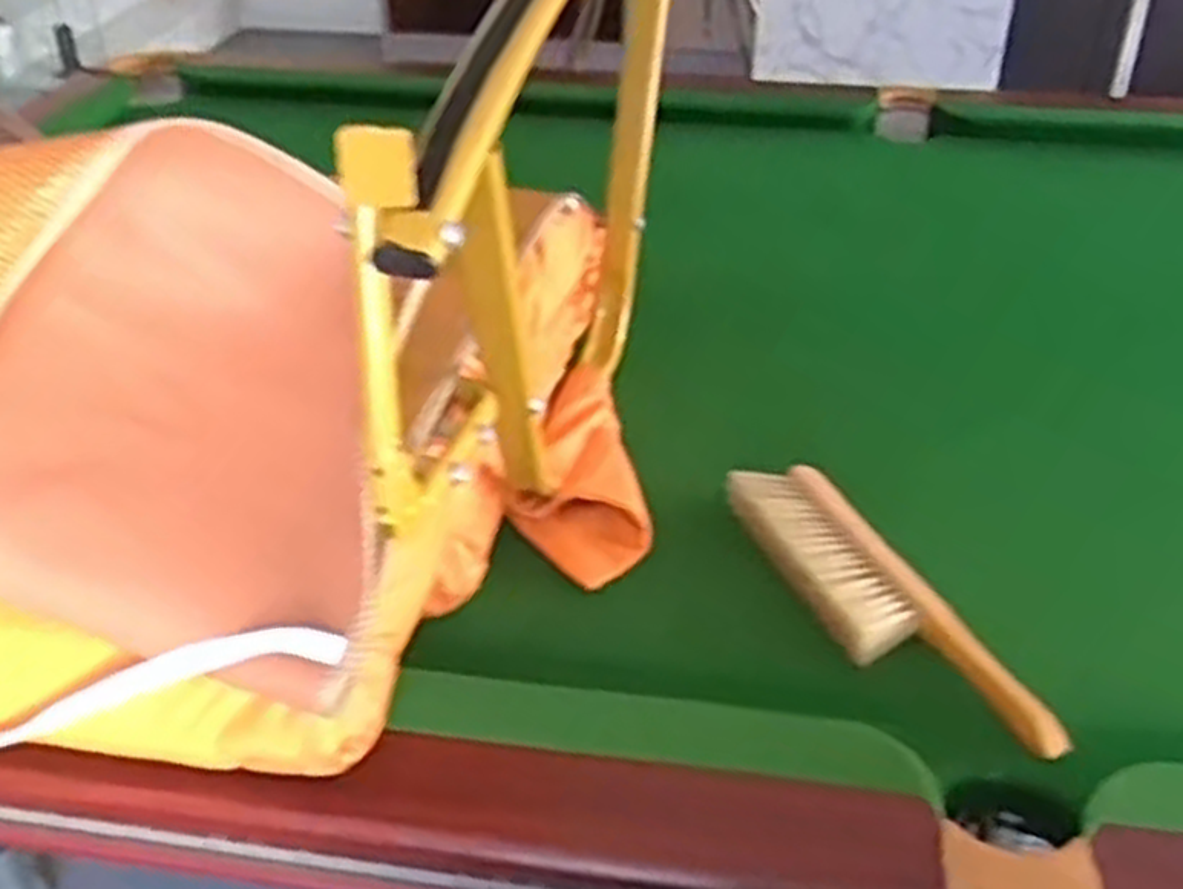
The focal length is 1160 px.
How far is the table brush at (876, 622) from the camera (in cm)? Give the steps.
Opposite edges: (762, 472), (1039, 758)
True size across the line of sight ≈ 33.4 cm
Size in pixels = √((1039 − 762)² + (758 − 472)²) = 398 px
Depth = focal length × true size / size in pixels = 1160 × 33.4 / 398 = 97.3 cm
